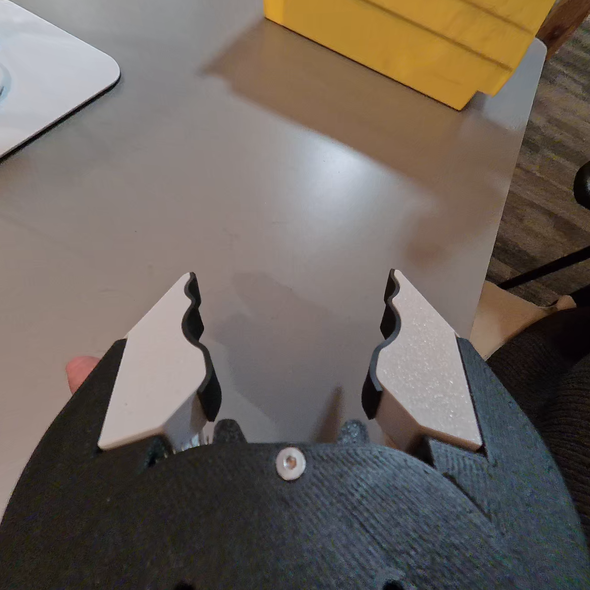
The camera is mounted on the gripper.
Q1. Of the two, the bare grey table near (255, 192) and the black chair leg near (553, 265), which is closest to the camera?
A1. Looks like the bare grey table.

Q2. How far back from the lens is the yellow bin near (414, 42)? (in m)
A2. It's roughly 0.262 m from the lens.

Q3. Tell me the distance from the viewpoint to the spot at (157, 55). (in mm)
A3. Depth: 252 mm.

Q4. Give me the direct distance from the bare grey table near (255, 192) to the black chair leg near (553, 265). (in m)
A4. That's roughly 0.884 m.

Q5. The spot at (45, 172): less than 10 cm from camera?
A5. no

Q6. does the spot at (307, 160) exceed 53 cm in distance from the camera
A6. no

